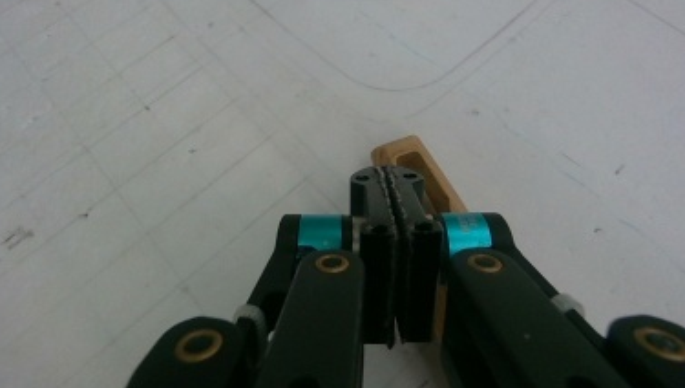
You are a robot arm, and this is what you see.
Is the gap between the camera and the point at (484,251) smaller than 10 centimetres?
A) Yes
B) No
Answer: A
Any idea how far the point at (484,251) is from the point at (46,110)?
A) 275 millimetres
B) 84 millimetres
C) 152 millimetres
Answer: C
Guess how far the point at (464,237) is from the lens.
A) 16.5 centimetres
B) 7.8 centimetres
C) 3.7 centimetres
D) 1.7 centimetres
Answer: B
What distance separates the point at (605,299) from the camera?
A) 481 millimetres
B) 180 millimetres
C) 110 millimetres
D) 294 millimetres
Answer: C
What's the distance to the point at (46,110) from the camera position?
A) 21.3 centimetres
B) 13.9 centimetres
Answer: B
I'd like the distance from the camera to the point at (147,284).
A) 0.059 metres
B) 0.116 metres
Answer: B
